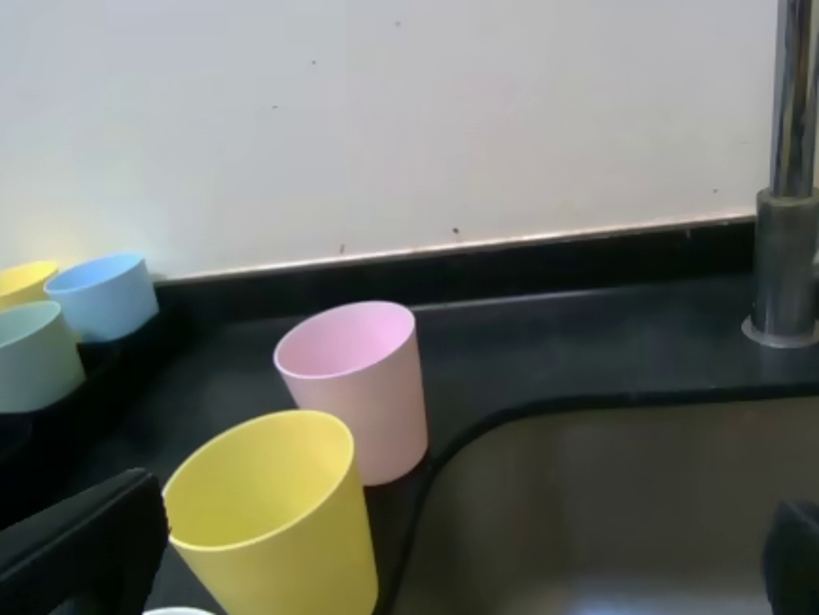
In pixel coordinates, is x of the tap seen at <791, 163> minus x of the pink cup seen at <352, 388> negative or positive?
positive

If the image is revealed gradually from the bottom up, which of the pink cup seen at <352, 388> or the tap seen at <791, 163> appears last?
the tap

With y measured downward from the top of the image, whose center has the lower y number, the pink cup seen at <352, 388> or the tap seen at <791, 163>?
the tap

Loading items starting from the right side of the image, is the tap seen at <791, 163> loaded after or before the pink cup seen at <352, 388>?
before

